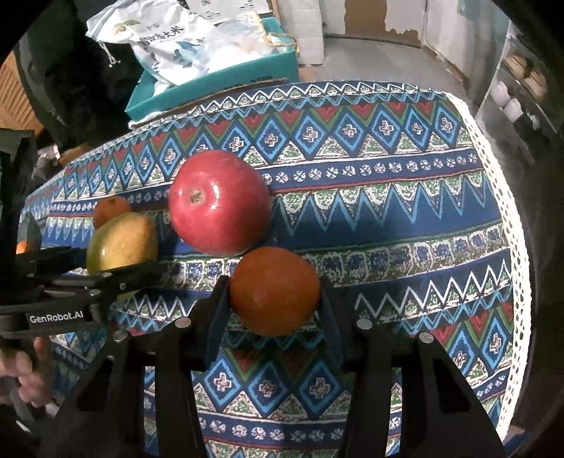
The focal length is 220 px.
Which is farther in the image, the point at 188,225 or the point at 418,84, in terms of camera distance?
the point at 418,84

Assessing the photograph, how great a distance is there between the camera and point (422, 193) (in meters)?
0.146

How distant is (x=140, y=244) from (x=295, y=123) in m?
0.170

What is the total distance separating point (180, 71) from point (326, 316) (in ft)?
1.637

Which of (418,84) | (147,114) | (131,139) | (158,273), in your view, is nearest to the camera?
(158,273)

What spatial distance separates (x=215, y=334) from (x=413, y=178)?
0.180 metres

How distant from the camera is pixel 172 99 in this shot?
32.4 centimetres

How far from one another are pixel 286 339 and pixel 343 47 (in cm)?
140.4

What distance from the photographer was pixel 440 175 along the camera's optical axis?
143 millimetres

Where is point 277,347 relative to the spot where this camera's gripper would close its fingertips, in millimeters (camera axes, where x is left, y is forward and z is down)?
(-2, 7, 47)

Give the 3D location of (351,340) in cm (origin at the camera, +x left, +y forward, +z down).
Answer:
(-2.7, 6.5, 3.9)

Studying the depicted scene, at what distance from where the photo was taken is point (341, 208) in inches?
6.39

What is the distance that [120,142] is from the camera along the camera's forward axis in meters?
0.221

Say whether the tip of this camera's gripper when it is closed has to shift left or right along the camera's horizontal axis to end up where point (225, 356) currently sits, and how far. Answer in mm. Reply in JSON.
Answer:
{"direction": "left", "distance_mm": 36}

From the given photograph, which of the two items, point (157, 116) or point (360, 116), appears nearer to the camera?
point (360, 116)

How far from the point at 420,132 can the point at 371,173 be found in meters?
0.073

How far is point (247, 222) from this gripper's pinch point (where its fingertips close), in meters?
0.043

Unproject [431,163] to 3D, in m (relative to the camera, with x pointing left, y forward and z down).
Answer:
(-0.141, 0.149, -0.057)

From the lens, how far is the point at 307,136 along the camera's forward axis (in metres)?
0.185

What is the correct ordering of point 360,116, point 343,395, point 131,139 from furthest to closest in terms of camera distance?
1. point 131,139
2. point 360,116
3. point 343,395

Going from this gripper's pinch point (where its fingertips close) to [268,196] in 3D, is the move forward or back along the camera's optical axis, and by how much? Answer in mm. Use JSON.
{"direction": "forward", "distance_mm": 19}

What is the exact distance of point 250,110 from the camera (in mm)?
196

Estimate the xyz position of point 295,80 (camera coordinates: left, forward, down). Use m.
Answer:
(-0.042, 0.336, -0.274)

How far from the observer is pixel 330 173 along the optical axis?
17.3cm

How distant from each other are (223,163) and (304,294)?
88mm

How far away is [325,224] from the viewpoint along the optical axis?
0.162 m

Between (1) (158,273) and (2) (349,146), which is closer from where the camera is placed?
(1) (158,273)
